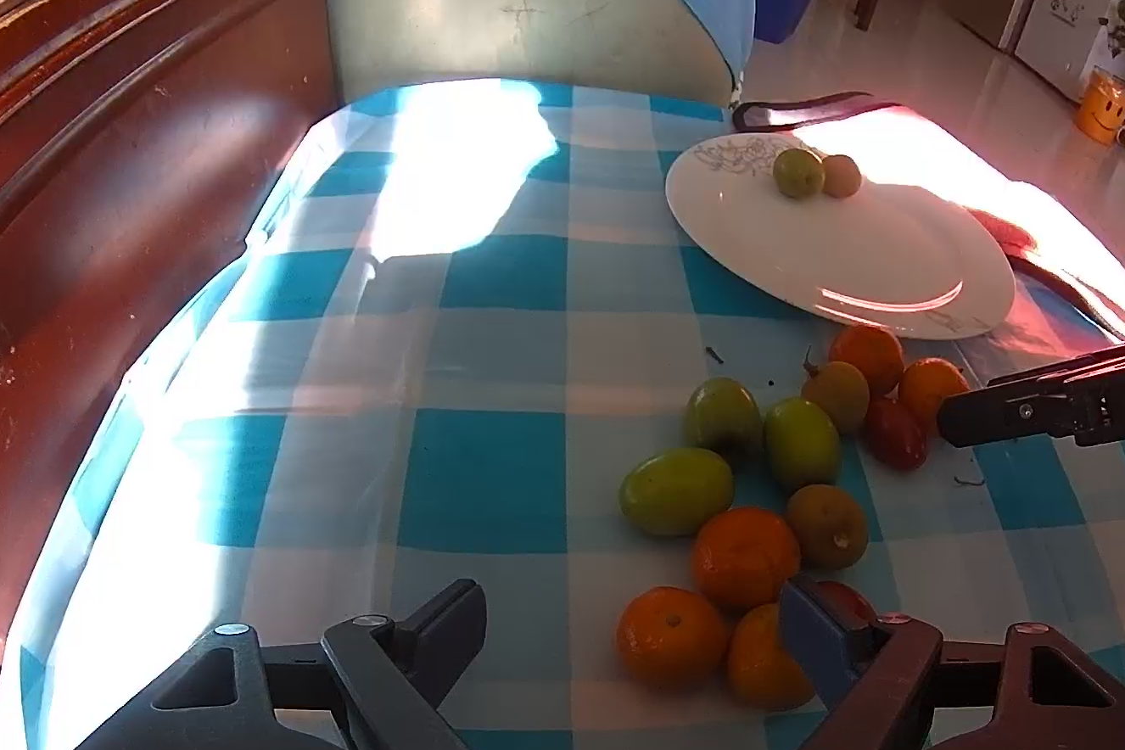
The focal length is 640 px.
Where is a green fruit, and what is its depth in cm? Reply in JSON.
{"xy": [676, 492], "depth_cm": 19.4}
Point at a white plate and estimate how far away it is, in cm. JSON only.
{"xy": [902, 258], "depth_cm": 32.1}
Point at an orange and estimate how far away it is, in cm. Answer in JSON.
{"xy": [747, 549], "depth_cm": 18.0}
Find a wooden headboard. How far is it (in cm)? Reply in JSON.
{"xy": [171, 170], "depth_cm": 21.1}
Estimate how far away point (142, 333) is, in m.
0.211
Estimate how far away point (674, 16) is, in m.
0.384
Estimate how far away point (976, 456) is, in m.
0.242
